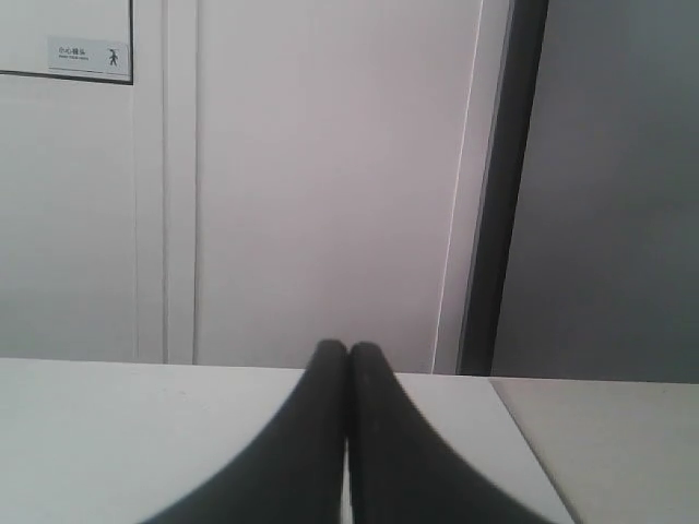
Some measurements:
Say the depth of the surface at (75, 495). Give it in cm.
51.0 cm
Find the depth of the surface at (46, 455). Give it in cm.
55.9 cm
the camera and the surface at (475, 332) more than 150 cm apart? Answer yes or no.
no
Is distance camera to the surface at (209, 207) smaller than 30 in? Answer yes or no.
no
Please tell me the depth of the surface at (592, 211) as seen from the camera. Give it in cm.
97.4 cm
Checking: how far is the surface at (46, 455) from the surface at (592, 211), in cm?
89.9 cm
